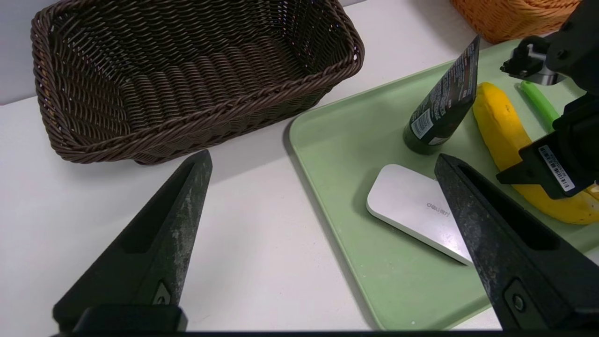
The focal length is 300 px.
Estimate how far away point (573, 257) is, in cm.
7.2
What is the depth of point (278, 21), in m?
0.41
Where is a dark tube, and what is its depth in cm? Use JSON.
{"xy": [445, 100], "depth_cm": 27.9}
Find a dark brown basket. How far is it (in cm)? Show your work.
Location: (196, 127)
Endpoints: (34, 82), (340, 82)
Size in pixels = 340 - 34 = 306 px
Actual size: about 27.8 cm
Depth = focal length * actual size / size in pixels = 300 * 27.8 / 306 = 27.3 cm
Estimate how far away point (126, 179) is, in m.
0.34
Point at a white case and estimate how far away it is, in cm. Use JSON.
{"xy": [417, 208], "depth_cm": 29.7}
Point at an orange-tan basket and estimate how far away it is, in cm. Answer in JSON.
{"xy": [510, 16], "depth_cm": 37.4}
